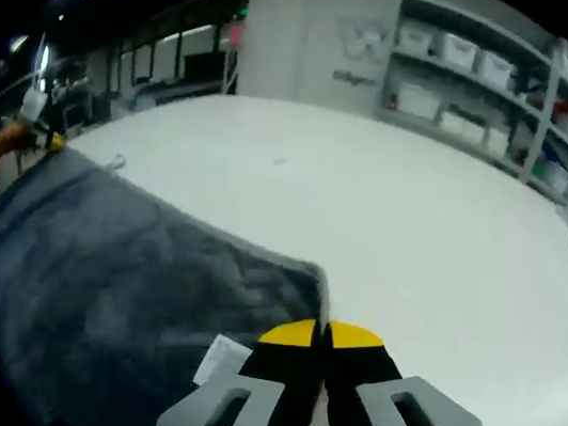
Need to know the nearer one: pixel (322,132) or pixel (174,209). pixel (174,209)
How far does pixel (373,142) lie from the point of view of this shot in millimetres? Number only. 456
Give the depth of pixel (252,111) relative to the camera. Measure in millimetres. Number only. 612
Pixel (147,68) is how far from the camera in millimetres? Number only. 3482
